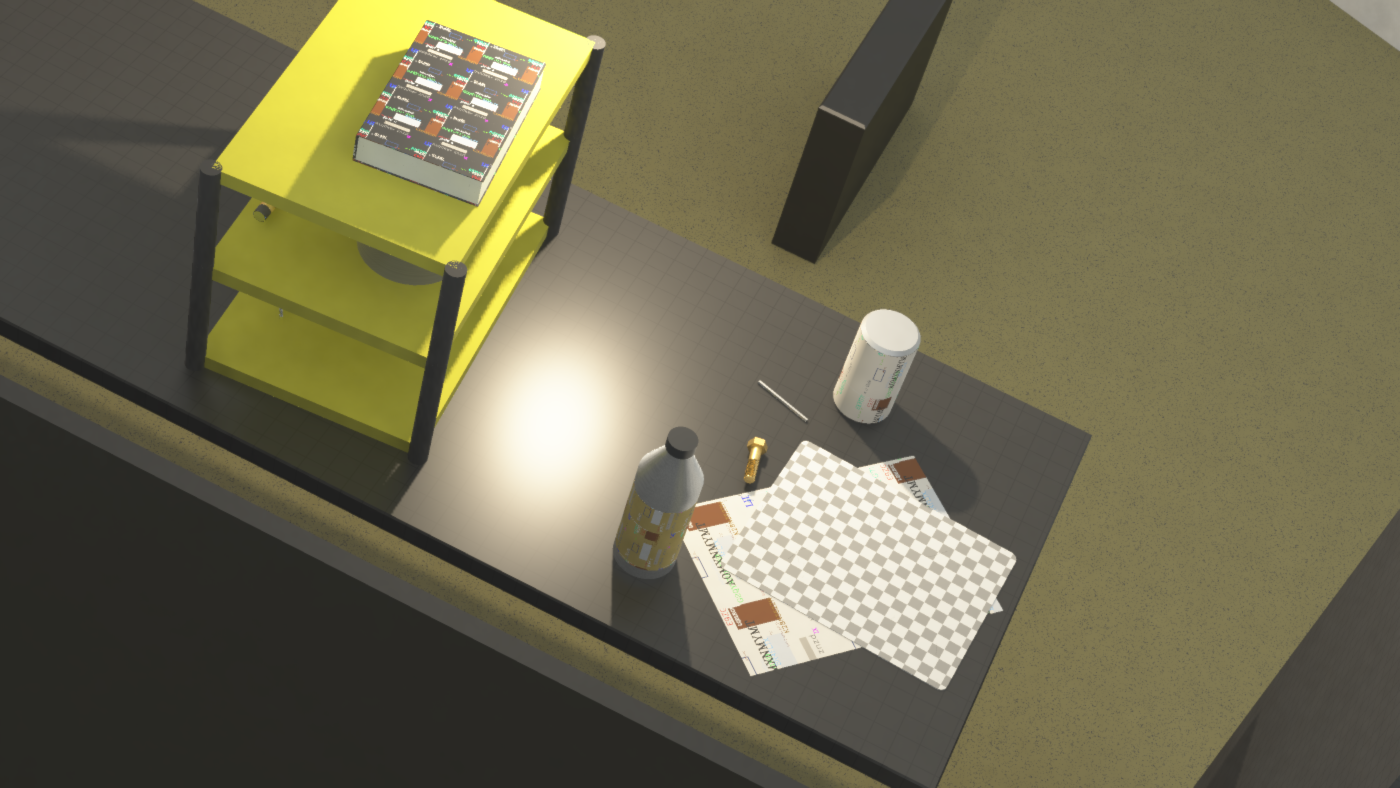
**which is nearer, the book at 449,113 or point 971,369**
the book at 449,113

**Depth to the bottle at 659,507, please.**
2.23 metres

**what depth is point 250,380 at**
2.36 metres

